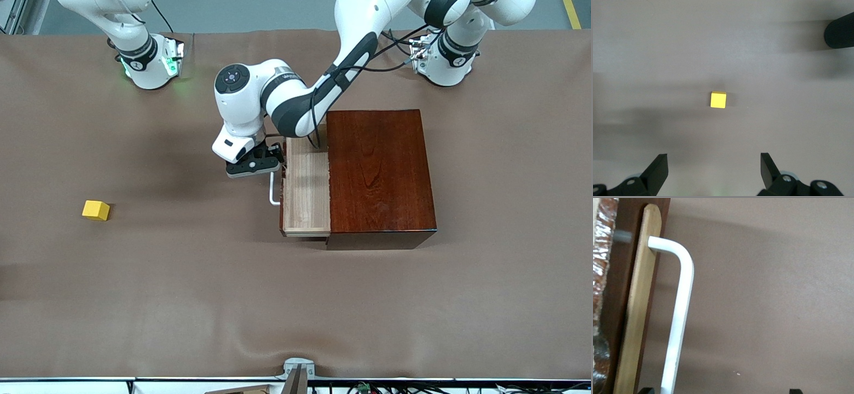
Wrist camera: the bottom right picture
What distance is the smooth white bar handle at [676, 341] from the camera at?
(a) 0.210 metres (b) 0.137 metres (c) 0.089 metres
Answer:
(b) 0.137 metres
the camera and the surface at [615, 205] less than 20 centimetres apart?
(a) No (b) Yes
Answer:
(b) Yes
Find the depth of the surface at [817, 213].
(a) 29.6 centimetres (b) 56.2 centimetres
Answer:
(a) 29.6 centimetres
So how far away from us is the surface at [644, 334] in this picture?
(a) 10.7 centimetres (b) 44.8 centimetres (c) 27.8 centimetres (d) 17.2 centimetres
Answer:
(d) 17.2 centimetres
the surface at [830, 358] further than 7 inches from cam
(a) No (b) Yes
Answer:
(b) Yes
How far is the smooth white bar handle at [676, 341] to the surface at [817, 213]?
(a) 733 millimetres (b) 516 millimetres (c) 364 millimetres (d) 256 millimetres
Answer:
(d) 256 millimetres
